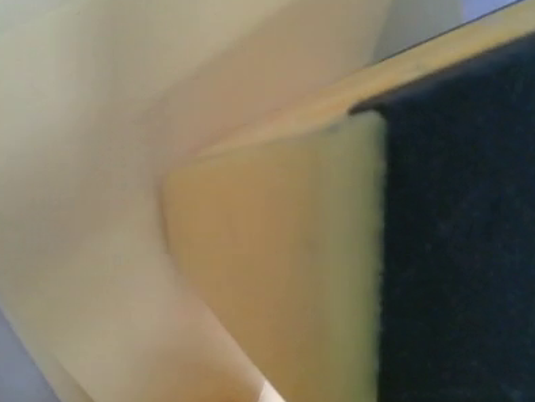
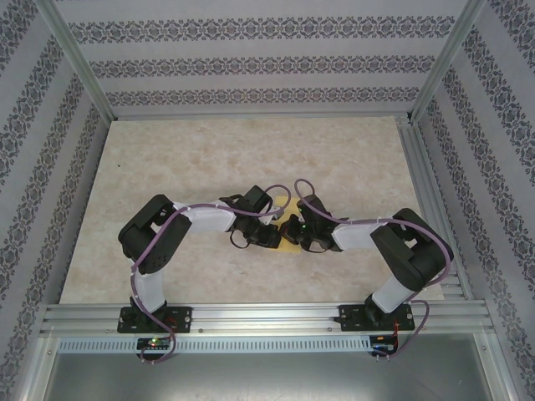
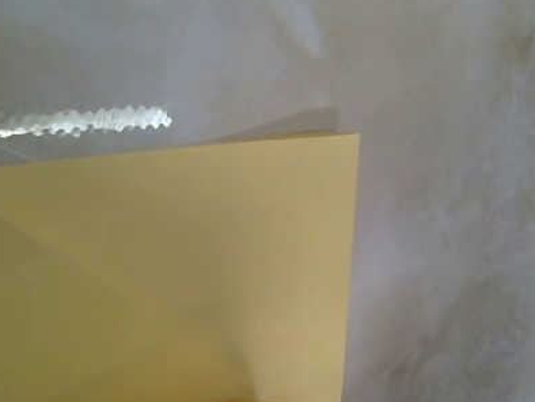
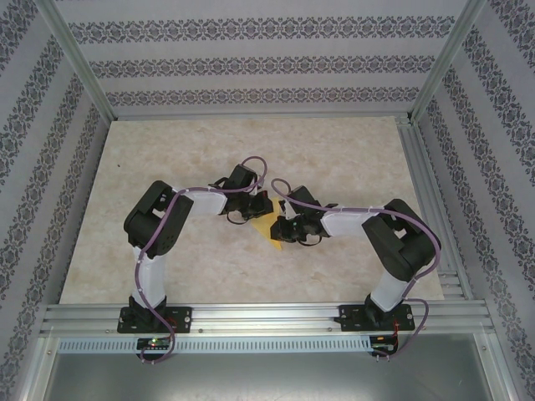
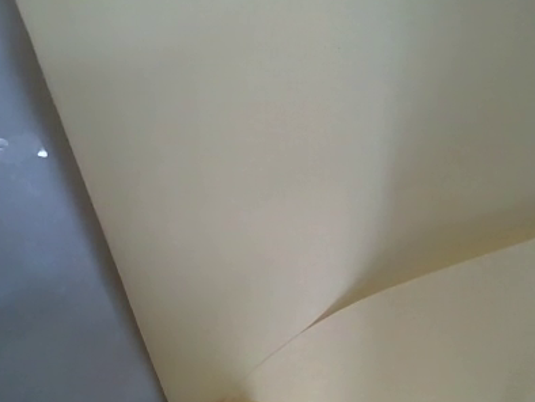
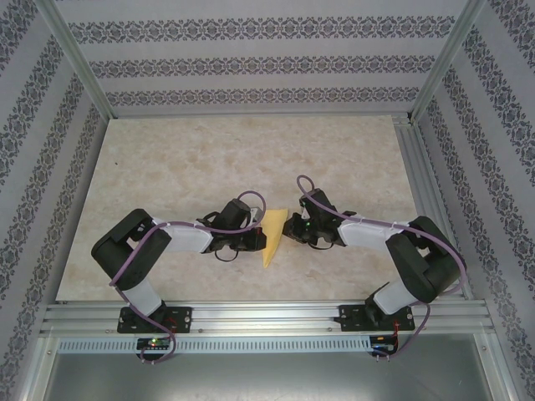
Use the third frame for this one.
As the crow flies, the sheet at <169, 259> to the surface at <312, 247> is three centimetres.
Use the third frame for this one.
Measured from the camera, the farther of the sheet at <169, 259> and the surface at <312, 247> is the surface at <312, 247>.
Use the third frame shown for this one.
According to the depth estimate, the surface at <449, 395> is fifteen centimetres from the camera.
